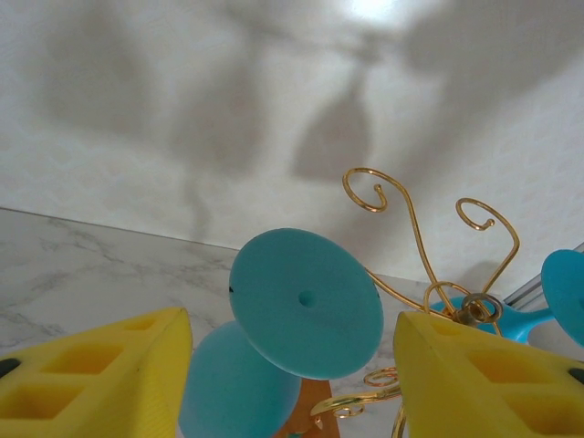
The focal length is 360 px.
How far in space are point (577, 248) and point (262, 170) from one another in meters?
0.69

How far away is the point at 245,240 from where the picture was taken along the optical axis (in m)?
0.61

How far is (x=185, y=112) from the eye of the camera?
428 mm

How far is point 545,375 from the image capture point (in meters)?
0.06

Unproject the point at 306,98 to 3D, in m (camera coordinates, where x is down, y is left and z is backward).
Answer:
(-0.144, -0.018, -0.431)

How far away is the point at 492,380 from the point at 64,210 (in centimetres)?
58.7

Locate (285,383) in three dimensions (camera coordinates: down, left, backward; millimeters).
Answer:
(95, 3, -203)

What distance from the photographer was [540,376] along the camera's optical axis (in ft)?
0.20

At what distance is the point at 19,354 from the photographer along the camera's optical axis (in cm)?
6.7

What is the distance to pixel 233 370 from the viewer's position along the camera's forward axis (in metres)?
0.21

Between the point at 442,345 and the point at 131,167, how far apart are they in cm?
48.3

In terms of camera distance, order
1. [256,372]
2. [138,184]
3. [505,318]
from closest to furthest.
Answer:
[256,372]
[505,318]
[138,184]

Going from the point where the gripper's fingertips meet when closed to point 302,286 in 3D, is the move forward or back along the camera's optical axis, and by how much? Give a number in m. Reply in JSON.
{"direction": "forward", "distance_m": 0.071}

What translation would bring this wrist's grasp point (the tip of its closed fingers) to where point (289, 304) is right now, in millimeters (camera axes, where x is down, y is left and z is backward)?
(8, 1, -61)

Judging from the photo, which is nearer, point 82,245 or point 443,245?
point 82,245

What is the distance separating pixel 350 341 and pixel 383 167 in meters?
0.40

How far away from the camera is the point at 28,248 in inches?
18.85

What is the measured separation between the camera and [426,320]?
0.08 meters

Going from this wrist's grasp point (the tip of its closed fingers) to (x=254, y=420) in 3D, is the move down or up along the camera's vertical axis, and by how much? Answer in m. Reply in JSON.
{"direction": "down", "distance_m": 0.087}

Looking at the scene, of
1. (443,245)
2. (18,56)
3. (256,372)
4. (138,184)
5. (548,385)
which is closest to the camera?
(548,385)

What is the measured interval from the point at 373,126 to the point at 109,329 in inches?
17.45

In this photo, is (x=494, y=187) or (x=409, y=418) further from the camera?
(x=494, y=187)

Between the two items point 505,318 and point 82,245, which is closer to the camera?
point 505,318

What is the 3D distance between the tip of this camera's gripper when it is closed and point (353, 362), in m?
0.07

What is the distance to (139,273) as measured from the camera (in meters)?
0.52

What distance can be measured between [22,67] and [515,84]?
571 millimetres

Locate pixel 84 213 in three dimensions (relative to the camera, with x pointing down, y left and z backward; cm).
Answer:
(-0.7, 30.7, -52.8)
